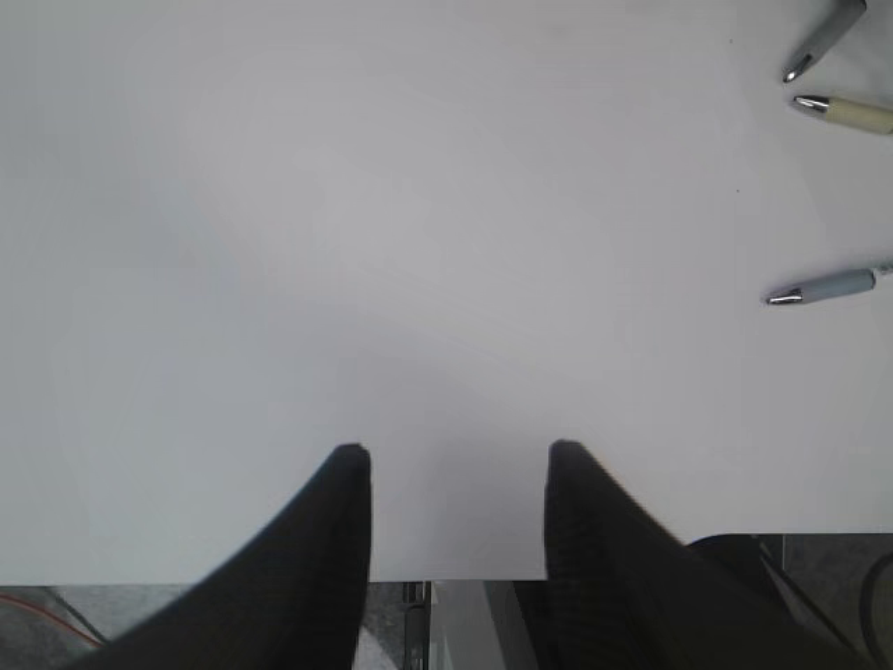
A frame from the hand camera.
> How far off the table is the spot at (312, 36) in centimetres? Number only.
0.0
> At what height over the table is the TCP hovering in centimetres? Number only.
23.8
